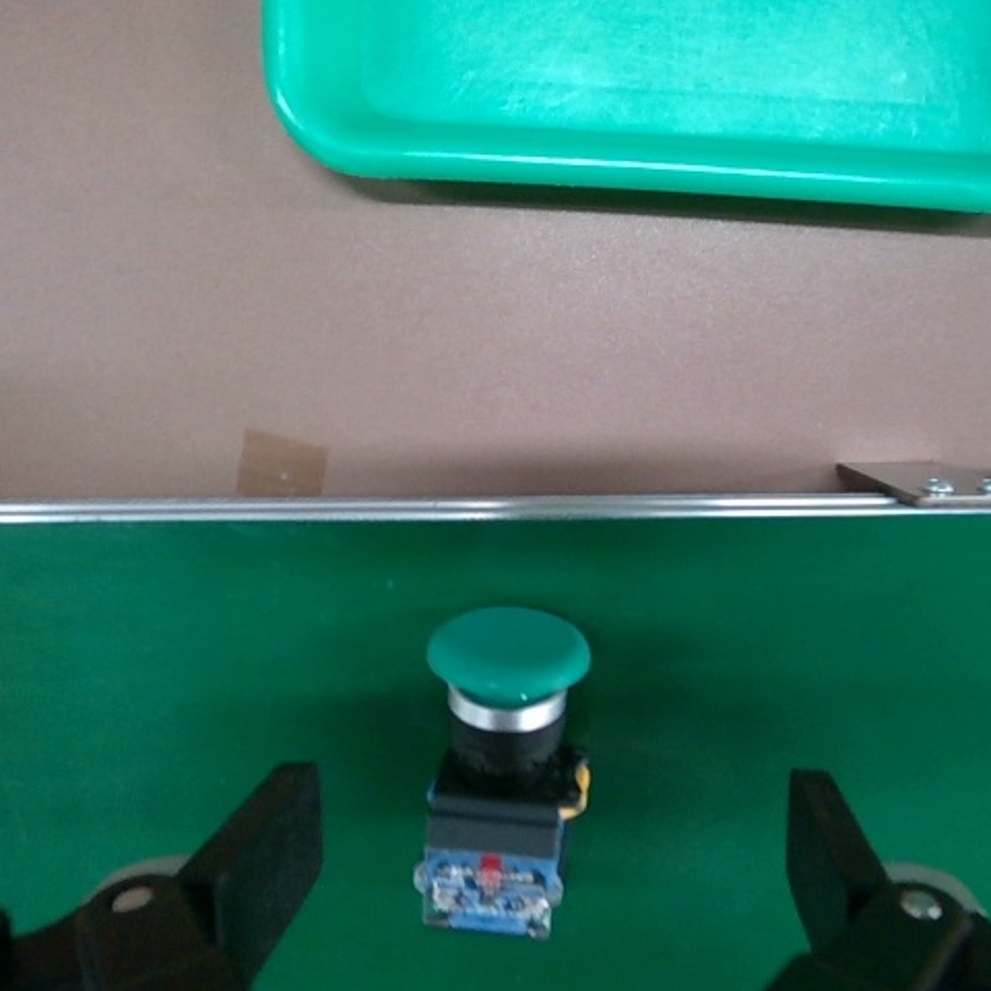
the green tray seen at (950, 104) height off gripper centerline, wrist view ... 7 inches up.
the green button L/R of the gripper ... Left.
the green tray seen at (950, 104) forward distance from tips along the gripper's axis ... 4 inches.
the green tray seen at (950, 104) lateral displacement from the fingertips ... 5 inches to the right.
